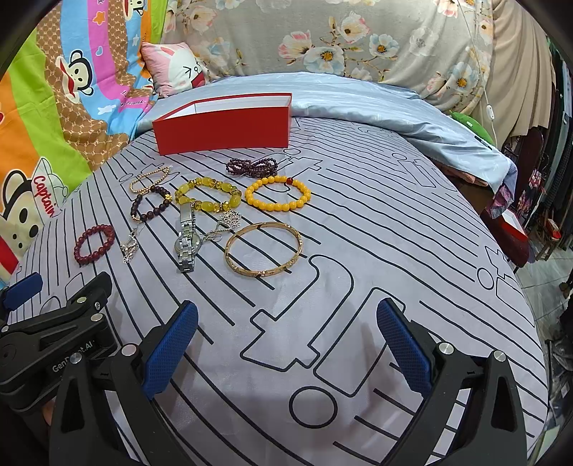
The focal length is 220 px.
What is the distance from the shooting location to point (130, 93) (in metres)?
0.532

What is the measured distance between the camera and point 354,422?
3.35 inches

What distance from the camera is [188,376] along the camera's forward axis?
3.99 inches

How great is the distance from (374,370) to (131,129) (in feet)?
2.233

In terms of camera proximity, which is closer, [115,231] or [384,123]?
[115,231]

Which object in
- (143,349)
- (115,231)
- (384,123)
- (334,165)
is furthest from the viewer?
(384,123)

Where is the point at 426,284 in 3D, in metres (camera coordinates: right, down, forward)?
(0.109, 0.034, 0.147)

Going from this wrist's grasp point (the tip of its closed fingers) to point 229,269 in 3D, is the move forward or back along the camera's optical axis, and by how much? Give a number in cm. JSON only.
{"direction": "forward", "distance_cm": 3.2}

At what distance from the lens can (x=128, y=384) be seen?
0.150 ft

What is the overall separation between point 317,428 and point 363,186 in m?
0.235

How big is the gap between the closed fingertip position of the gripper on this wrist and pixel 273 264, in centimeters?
4.1

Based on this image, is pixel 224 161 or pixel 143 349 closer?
pixel 143 349

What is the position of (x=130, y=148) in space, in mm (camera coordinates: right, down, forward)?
(-356, -208, 376)

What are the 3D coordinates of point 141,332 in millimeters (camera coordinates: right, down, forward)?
(-99, 62, 116)

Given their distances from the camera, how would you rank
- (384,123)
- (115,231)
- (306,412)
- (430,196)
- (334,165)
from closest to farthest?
1. (306,412)
2. (115,231)
3. (430,196)
4. (334,165)
5. (384,123)

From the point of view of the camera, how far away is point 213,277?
155mm

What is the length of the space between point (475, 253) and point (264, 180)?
0.801 feet

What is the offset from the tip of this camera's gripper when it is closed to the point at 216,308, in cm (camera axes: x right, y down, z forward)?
(-4.8, 0.8, 0.6)

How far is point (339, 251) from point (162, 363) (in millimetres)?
145

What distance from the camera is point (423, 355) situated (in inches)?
2.49

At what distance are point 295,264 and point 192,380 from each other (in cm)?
10.8

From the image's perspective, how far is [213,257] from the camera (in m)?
0.168

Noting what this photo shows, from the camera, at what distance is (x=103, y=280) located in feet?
0.380

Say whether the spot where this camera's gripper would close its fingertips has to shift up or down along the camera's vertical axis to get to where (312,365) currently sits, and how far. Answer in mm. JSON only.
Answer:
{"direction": "down", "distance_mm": 33}

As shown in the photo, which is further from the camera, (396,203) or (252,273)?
(396,203)

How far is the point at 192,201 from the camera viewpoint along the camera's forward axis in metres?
0.211

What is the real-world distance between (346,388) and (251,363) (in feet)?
0.182
